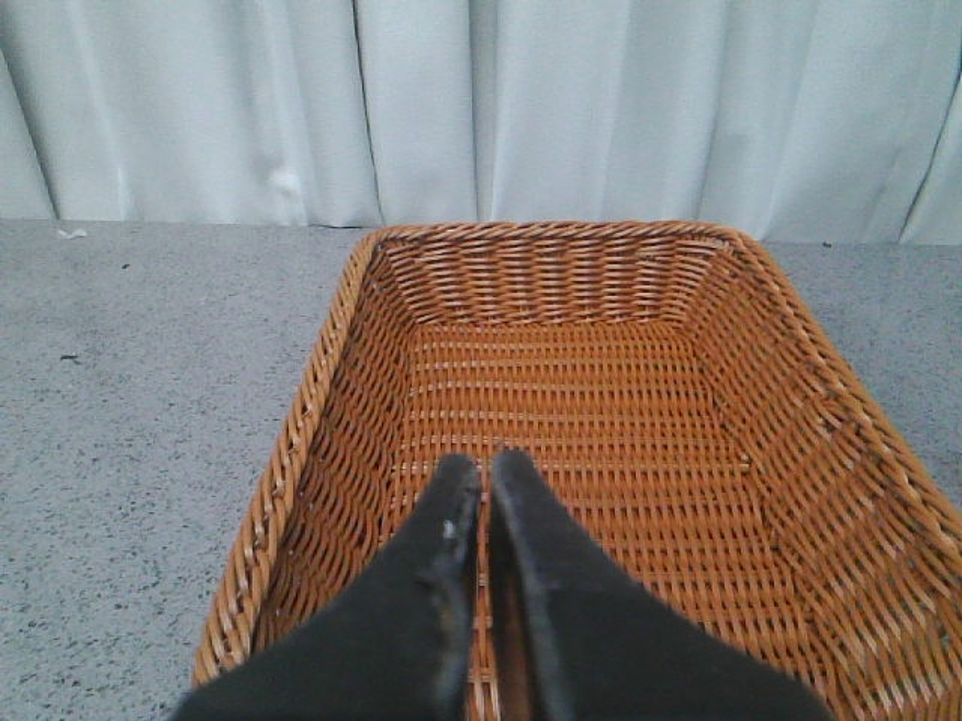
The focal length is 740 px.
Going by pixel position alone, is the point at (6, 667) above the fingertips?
No.
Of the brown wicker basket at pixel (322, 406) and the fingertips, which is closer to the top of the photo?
The brown wicker basket at pixel (322, 406) is closer to the top edge than the fingertips.
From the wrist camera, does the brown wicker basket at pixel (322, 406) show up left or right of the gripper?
The answer is left.
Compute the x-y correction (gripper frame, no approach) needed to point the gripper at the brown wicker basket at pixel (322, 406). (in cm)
It's 6.4cm left and 6.6cm down.
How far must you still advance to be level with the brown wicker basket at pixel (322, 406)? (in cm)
18.3cm in the pointing direction.
